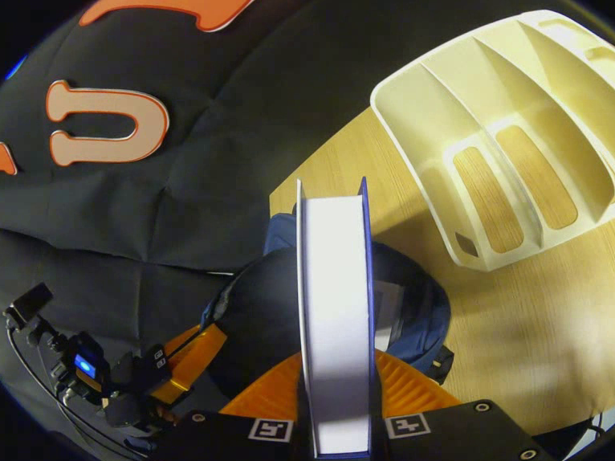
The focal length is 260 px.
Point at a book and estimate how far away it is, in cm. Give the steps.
Pixel: (336, 307)
Edges: (299, 332), (375, 328)
Span in pixels = sqrt((375 - 299)^2 + (332 - 328)^2) = 76 px
Actual span: about 3.8 cm
Depth = focal length * actual span / span in pixels = 260 * 3.8 / 76 = 13.0 cm
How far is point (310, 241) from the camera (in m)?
0.129
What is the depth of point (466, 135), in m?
0.322
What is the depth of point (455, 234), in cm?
24.3
